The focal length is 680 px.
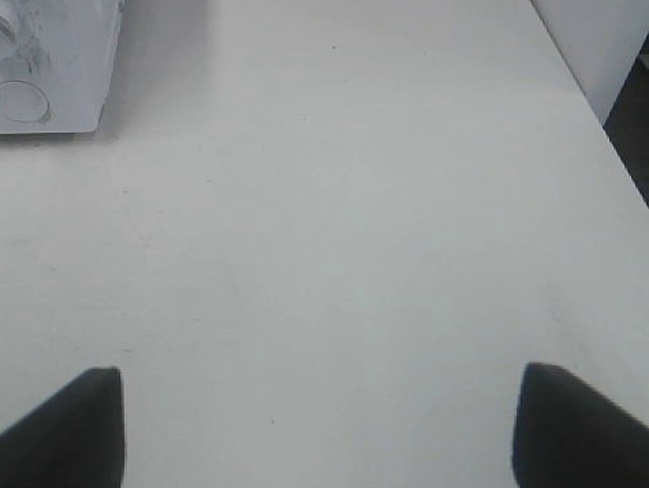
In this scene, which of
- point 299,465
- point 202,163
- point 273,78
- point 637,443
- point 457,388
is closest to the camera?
point 637,443

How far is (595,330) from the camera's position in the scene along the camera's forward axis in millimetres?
431

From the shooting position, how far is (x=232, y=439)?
37.1cm

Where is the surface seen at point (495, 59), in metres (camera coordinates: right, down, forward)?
(0.154, -0.167, 0.618)

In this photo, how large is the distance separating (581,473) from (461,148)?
458 millimetres

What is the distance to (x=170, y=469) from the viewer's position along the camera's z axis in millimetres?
359

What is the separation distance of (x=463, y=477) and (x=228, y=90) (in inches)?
14.05

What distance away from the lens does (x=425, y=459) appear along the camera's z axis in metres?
0.37

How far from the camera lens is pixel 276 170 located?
0.51 metres

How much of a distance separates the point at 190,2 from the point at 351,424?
0.45 meters

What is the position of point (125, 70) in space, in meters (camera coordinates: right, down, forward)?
(-0.168, -0.147, 0.576)

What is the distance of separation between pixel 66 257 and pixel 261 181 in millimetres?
145

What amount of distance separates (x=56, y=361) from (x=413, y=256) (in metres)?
0.23

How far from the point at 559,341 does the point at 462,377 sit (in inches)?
2.74

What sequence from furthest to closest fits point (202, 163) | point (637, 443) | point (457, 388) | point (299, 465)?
point (202, 163) > point (457, 388) > point (299, 465) > point (637, 443)

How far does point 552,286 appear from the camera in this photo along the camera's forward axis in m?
0.45

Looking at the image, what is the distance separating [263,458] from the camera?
36.5 cm

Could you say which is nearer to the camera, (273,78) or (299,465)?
(299,465)

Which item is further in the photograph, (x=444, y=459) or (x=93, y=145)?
(x=93, y=145)

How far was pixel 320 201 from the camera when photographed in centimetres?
49.0

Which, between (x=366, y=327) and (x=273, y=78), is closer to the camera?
(x=366, y=327)

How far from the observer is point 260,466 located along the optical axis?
36.2 cm

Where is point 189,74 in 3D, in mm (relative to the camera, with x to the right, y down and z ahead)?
(-115, -144, 579)
